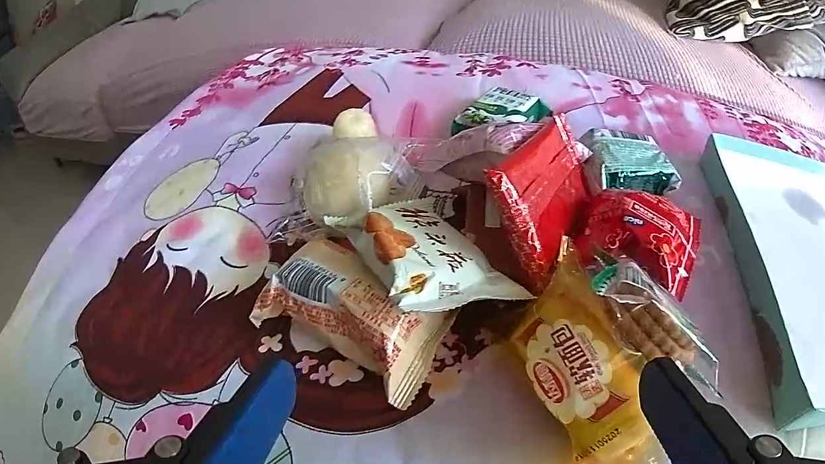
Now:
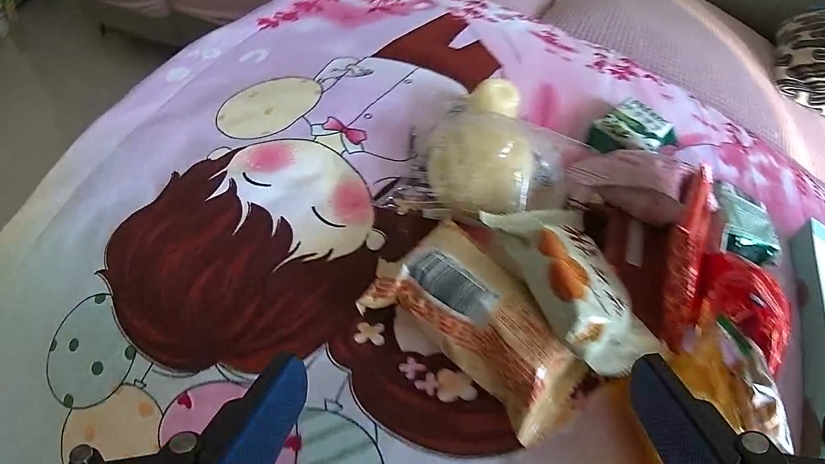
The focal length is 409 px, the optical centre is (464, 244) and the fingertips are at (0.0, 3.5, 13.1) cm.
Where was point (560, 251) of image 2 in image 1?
[383, 226]
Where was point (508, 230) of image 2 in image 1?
[348, 224]
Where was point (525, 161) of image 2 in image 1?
[366, 167]
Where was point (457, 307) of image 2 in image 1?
[315, 297]
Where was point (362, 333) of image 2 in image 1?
[264, 344]
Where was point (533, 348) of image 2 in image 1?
[377, 315]
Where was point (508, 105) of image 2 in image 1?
[361, 128]
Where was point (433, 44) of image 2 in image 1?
[311, 100]
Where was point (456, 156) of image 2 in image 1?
[315, 182]
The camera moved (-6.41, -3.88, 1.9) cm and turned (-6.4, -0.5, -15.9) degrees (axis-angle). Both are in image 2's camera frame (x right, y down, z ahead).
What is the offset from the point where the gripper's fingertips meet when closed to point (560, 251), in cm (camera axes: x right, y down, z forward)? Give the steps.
Match in image 1: (383, 226)
Lens distortion: small
Corrected for the turn = (383, 226) rotated by (6.4, 0.5, 15.9) degrees = (400, 159)
Disparity in x = 400 - 560 = -160 px
Pixels from centre = 400 - 464 = -64 px
Depth = (focal length × move right - pixels from centre × move ahead) / disparity = (409 × (-6.41) - (-64) × 1.9) / (-160) = (-2621.69 - (-121.6)) / (-160) = -2500.09 / (-160) = 15.6 cm
Right of the camera = (x - centre x) × depth / focal length = (560 - 464) × 15.6 / 409 = 3.7 cm
Down from the camera = (y - centre y) × depth / focal length = (251 - 244) × 15.6 / 409 = 0.3 cm
From the fingertips = (right, down, depth) - fingertips = (3.7, 0.3, 15.6) - (0.0, 3.5, 13.1) = (3.7, -3.2, 2.5) cm
Between the fingers? no
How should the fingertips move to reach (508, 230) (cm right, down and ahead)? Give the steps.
Match in image 1: (348, 224)
Lens distortion: small
Corrected for the turn = (348, 224) rotated by (6.4, 0.5, 15.9) degrees = (366, 147)
Disparity in x = 366 - 508 = -142 px
Pixels from centre = 366 - 464 = -98 px
Depth = (focal length × move right - pixels from centre × move ahead) / disparity = (409 × (-6.41) - (-98) × 1.9) / (-142) = (-2621.69 - (-186.2)) / (-142) = -2435.49 / (-142) = 17.2 cm
Right of the camera = (x - centre x) × depth / focal length = (508 - 464) × 17.2 / 409 = 1.9 cm
Down from the camera = (y - centre y) × depth / focal length = (230 - 244) × 17.2 / 409 = -0.6 cm
From the fingertips = (right, down, depth) - fingertips = (1.9, -0.6, 17.2) - (0.0, 3.5, 13.1) = (1.9, -4.1, 4.1) cm
Between the fingers? no
